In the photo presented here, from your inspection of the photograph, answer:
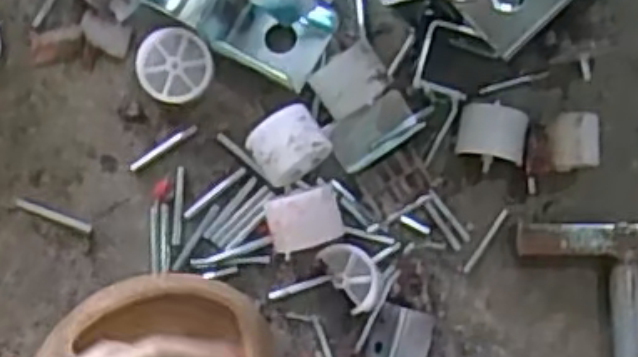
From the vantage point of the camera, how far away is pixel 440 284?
47.9 cm

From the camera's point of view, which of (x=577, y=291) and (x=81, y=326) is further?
(x=577, y=291)

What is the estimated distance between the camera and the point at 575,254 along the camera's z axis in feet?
1.537

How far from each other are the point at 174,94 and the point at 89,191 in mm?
66

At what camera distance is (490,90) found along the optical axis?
1.587ft

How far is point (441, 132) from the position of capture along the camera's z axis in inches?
19.00

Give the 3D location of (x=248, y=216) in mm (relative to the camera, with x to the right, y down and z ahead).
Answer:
(-35, 19, 479)

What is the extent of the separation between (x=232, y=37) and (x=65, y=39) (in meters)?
0.081

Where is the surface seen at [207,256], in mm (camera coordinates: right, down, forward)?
(-54, 38, 476)

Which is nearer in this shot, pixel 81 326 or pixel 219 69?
pixel 81 326

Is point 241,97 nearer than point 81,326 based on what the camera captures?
No

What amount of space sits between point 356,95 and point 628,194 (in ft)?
0.505

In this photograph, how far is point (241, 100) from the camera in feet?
1.581

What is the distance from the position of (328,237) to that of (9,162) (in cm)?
16.0

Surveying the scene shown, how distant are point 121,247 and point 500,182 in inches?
7.49

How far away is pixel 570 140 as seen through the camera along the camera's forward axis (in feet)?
1.489

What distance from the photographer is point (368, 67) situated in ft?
1.482

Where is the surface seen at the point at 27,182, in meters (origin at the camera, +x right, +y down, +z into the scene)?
(-0.141, 0.002, 0.476)

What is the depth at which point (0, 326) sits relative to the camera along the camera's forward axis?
0.471 metres

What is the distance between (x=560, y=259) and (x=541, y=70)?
0.096 meters

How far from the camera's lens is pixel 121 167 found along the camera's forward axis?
1.573 ft
